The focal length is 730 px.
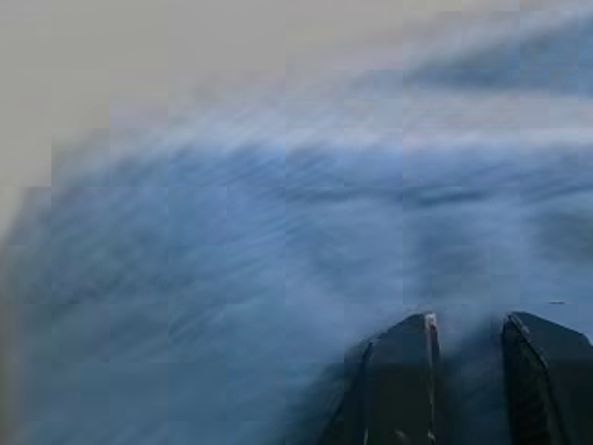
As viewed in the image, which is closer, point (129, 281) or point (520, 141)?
point (129, 281)

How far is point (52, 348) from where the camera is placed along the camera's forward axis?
85 millimetres

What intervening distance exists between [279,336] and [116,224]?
0.025 metres

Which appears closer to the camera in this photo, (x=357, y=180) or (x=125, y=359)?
(x=125, y=359)

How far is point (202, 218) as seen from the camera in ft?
0.313

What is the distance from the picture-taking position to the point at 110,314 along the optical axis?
8.5 cm

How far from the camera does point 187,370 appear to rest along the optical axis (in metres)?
0.085

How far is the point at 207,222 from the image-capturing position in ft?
0.314

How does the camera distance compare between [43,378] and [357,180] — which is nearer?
[43,378]

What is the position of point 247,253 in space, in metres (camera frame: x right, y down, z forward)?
(-0.006, 0.004, 0.098)

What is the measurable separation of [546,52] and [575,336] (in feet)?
0.255

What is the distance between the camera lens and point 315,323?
0.097 meters

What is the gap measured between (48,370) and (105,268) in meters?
0.014

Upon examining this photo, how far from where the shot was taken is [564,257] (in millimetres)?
111

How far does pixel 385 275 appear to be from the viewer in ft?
0.342

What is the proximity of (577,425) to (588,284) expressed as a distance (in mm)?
48

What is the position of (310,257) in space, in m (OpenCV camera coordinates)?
(0.002, 0.005, 0.103)

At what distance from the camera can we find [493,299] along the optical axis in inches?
4.07

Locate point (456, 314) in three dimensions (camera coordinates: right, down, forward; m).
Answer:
(0.023, 0.013, 0.101)

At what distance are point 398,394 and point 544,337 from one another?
22 millimetres
